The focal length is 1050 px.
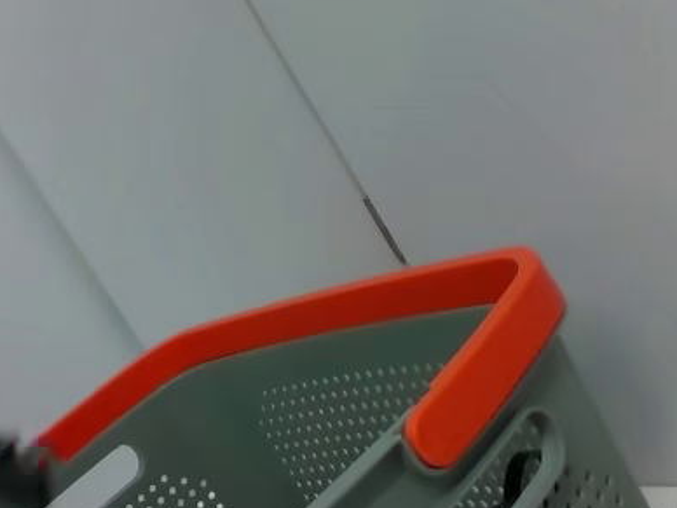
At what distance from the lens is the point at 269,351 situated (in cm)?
63.7

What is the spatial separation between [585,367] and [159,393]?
0.872 ft

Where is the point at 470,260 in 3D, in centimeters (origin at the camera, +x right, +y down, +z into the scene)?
(6.1, 0.3, 49.9)

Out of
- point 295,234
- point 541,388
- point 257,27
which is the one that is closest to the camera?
point 541,388

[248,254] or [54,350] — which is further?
[54,350]

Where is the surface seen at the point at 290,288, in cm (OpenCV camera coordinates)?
(-3.3, 2.4, 72.9)

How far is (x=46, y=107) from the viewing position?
2.643 feet

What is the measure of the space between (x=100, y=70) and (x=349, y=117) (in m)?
0.227

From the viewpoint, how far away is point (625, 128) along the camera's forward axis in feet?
1.572

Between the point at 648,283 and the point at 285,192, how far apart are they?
0.242m

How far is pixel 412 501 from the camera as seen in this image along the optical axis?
1.217 feet

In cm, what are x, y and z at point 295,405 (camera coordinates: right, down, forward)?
(-2.6, 9.2, 64.1)

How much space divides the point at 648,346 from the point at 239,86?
27.7cm

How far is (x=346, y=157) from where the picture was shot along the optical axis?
2.015 feet

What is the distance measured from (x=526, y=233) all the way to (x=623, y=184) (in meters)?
0.069

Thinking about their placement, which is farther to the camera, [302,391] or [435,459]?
[302,391]

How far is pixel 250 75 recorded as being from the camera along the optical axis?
2.056ft

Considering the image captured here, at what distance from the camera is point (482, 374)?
0.395 m

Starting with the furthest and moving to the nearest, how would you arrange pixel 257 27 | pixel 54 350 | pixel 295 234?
pixel 54 350 → pixel 295 234 → pixel 257 27

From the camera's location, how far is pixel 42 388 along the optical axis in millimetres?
907

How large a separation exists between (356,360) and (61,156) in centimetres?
36.5

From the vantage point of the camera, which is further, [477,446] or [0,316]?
[0,316]

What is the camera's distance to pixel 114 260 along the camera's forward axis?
0.878 meters
